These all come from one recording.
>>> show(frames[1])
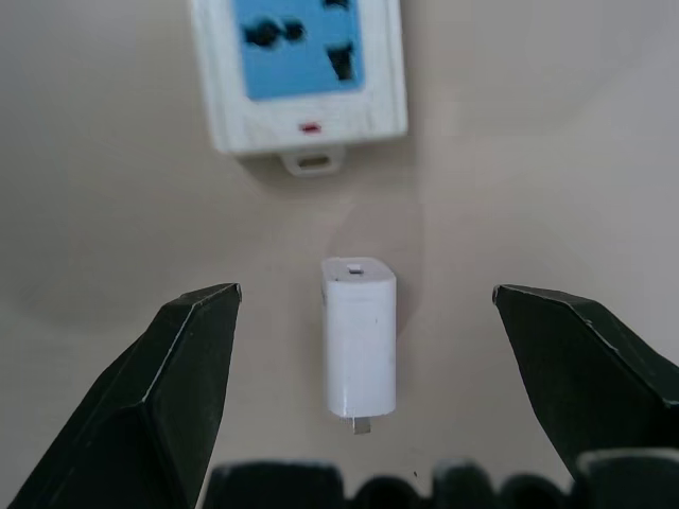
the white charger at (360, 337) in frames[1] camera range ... 5.2 inches
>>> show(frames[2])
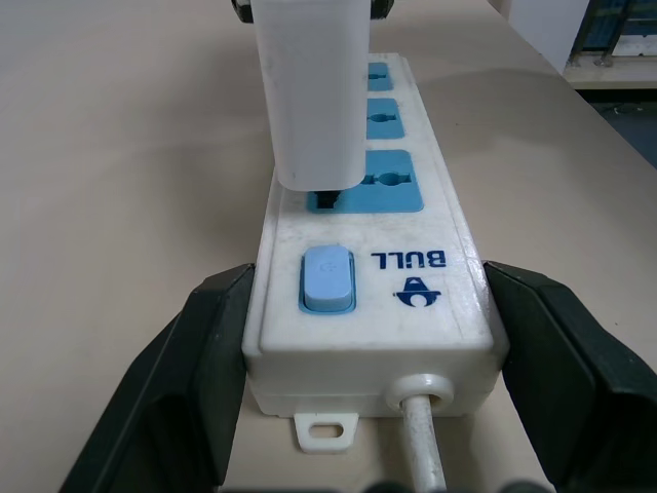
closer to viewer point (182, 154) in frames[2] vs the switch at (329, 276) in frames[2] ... the switch at (329, 276) in frames[2]
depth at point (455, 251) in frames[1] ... 6.6 inches
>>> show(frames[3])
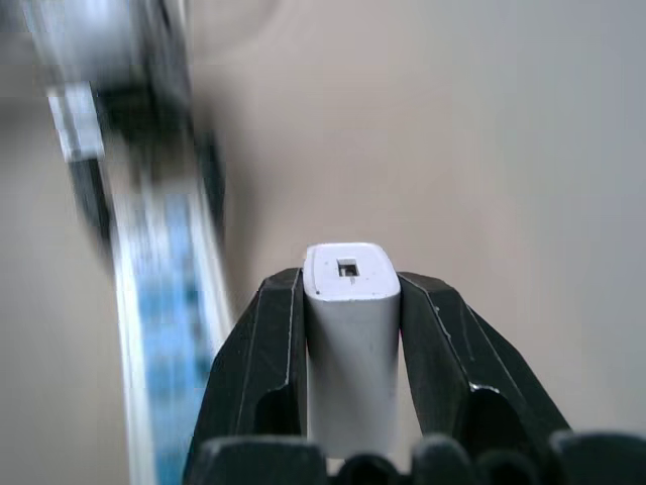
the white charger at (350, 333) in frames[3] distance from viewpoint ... 3.4 inches
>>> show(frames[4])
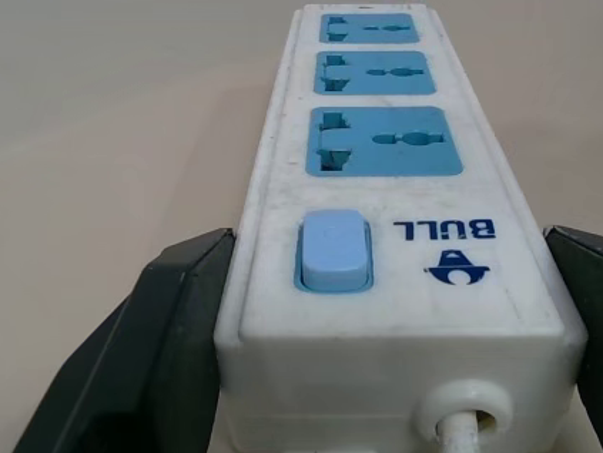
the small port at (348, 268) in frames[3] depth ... 3.8 inches
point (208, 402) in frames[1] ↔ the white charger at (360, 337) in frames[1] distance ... 2.5 inches
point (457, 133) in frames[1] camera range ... 6.2 inches
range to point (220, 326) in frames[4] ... 3.5 inches
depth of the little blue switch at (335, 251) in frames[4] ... 3.6 inches
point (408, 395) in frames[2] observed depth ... 3.5 inches
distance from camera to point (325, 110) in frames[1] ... 4.7 inches
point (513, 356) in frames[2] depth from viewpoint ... 3.2 inches
